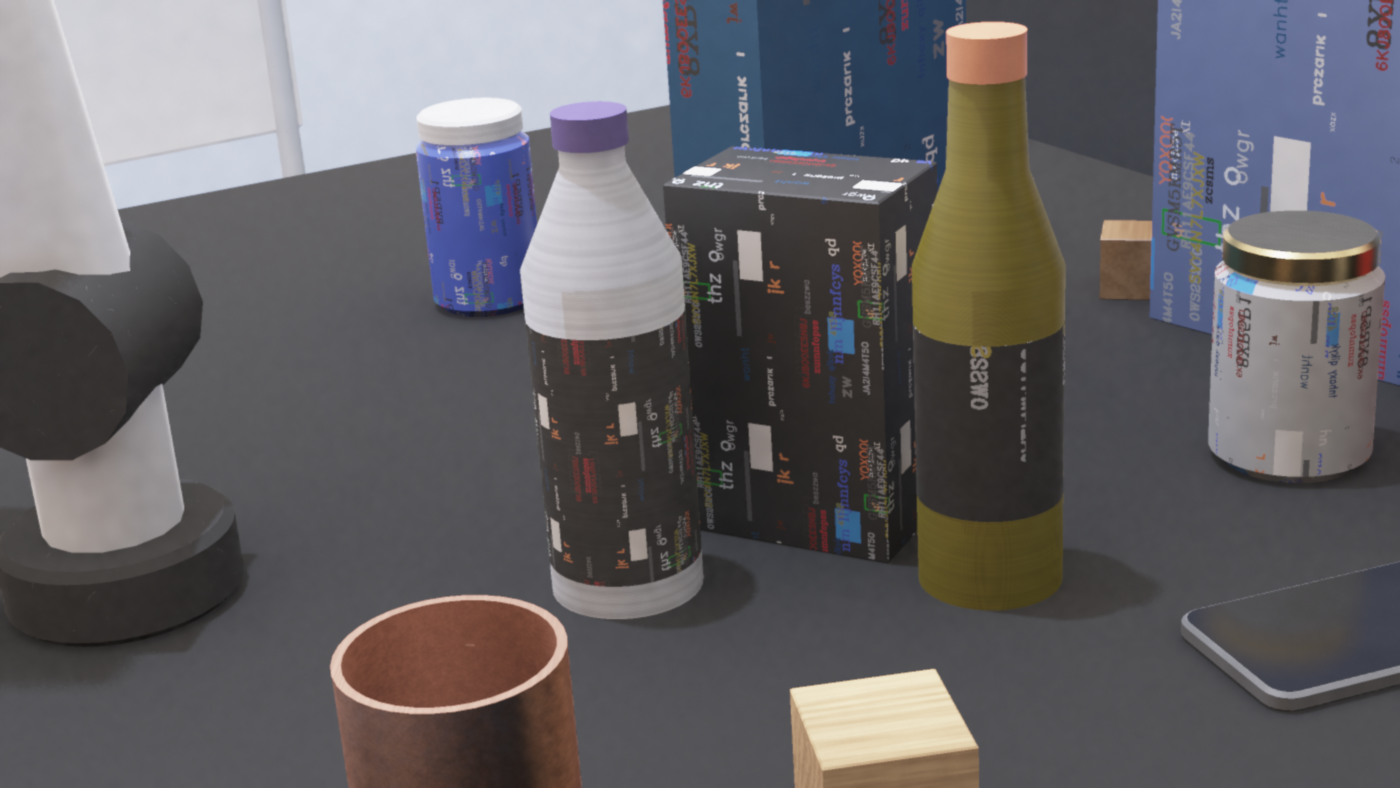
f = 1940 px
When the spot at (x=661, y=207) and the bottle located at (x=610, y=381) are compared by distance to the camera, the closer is the bottle located at (x=610, y=381).
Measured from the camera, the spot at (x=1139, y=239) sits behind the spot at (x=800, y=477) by 0.269m.
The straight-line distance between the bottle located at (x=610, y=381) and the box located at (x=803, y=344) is 0.095m.
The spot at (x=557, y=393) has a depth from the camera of 0.771m.
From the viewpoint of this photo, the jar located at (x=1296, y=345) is 0.851m away.
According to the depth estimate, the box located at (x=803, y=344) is 0.812m from the camera.
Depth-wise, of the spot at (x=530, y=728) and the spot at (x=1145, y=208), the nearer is the spot at (x=530, y=728).
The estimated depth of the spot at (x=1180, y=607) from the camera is 0.781m.
